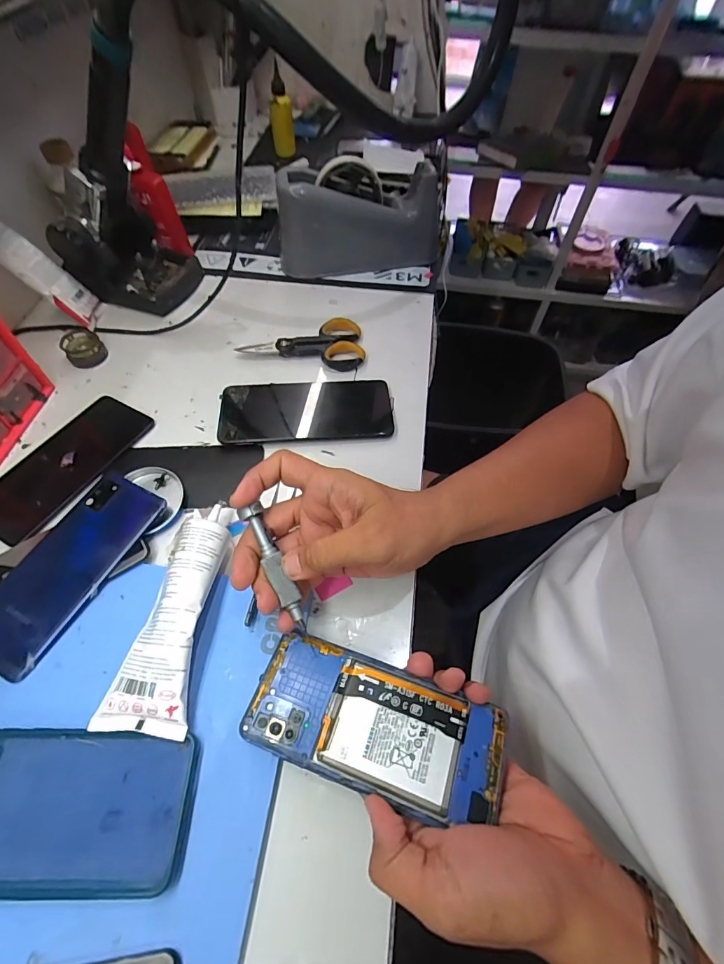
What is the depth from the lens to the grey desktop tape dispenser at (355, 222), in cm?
52.5
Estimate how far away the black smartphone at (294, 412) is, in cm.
42.3
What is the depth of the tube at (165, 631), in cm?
29.8
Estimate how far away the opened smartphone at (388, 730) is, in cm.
26.2
